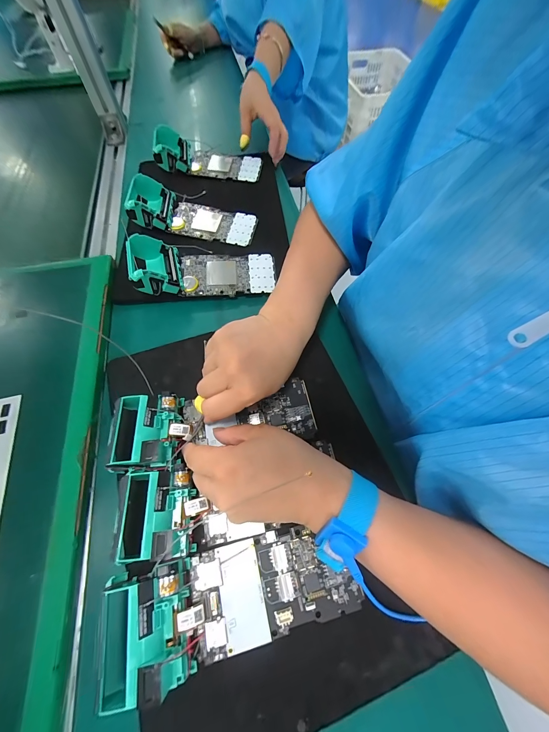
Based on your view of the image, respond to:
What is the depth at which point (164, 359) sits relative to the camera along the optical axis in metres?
0.318

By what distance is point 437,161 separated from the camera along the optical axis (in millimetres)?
196

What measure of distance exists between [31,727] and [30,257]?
1.499 meters

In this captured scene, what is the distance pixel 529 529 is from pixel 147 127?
2.978 feet

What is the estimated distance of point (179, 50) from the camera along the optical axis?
68.1 centimetres

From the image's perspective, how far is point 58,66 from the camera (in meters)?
0.688

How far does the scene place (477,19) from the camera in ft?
0.529

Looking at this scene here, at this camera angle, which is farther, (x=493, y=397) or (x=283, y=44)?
(x=283, y=44)

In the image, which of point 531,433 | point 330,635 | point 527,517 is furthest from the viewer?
point 330,635

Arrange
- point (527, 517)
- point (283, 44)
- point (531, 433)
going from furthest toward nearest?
1. point (283, 44)
2. point (527, 517)
3. point (531, 433)

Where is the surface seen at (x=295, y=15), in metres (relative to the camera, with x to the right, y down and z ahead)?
(0.036, -0.591, 0.459)

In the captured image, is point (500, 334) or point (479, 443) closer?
point (500, 334)

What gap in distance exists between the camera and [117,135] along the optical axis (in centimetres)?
55.8

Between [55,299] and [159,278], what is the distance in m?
0.164

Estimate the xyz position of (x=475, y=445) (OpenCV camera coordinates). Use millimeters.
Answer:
(139, 55, 188)

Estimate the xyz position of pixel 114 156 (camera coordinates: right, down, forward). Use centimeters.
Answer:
(-31.7, -41.6, 54.0)

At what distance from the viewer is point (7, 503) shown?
0.240m

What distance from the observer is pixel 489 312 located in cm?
16.9

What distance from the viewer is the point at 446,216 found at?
0.577ft

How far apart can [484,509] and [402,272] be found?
185 mm

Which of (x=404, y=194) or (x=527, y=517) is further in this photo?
(x=404, y=194)

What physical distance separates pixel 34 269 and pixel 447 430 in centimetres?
50.8

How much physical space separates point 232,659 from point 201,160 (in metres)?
0.669
